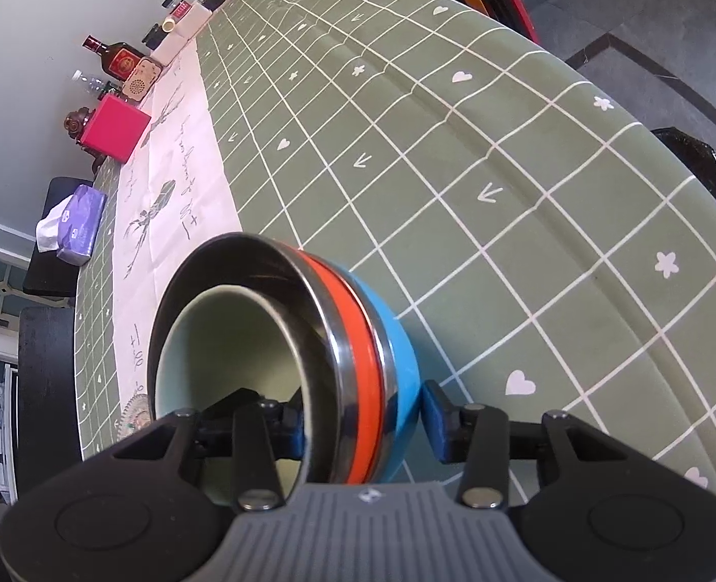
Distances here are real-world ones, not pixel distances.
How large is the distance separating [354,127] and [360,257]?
11.8 centimetres

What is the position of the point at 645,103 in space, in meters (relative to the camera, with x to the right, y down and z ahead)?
(0.840, -0.564, 0.784)

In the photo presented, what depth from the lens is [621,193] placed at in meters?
0.16

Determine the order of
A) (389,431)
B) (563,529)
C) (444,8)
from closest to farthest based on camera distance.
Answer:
(563,529) < (389,431) < (444,8)

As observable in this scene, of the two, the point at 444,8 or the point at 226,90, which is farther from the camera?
the point at 226,90

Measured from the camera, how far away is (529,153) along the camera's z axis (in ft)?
0.65

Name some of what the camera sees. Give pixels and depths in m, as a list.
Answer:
- pale green bowl (224, 347): 0.158 m
- red box (115, 128): 0.637 m
- purple tissue pack (77, 230): 0.639 m

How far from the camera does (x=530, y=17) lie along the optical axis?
107.4 centimetres

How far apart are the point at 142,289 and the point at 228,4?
2.416 ft

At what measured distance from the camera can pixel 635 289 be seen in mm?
149

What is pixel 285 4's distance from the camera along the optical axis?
1.546ft

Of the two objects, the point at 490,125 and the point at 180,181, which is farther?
the point at 180,181

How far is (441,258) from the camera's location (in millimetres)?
217

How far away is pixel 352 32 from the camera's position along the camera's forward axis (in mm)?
336

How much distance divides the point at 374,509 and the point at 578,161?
0.21m

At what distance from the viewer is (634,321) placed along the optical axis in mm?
147

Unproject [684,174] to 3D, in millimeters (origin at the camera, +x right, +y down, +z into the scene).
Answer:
(175, -65, 142)

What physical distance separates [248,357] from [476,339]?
0.377 ft
